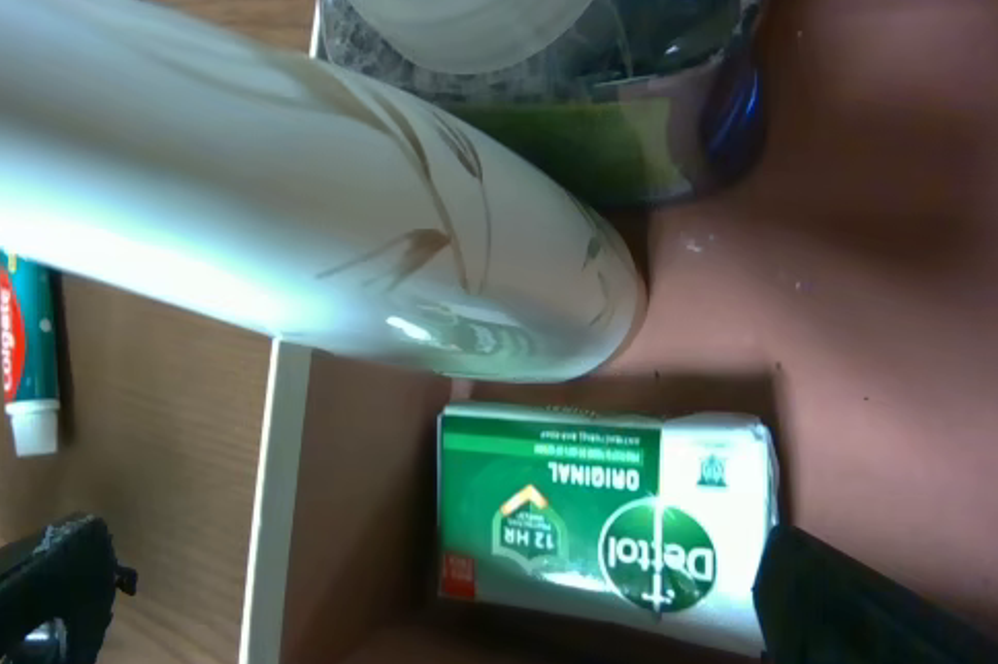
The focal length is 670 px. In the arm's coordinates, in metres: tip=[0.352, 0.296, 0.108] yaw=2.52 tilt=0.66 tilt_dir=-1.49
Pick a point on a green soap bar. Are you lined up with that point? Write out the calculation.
Green soap bar: pixel (609, 510)
Going straight down, the gripper lands at: (576, 487)
Gap right in the picture ≈ 0.008 m
Gap up in the picture ≈ -0.005 m
Picture right, in the arm's axes = (cos(yaw), sin(yaw)) = (cos(2.52), sin(2.52)) = (-0.813, 0.582)
Picture up, in the arm's axes = (-sin(yaw), cos(yaw)) = (-0.582, -0.813)
Move = gap right * picture right + gap up * picture up = 0.008 * (-0.813, 0.582) + (-0.005) * (-0.582, -0.813) = (-0.004, 0.009) m
New position = tip + move = (0.352, 0.296) + (-0.004, 0.009) = (0.348, 0.305) m
Distance to move = sqrt((-0.004)^2 + 0.009^2) = 0.010 m
Lined up (within 0.02 m)? 0.010 < 0.02, so yes
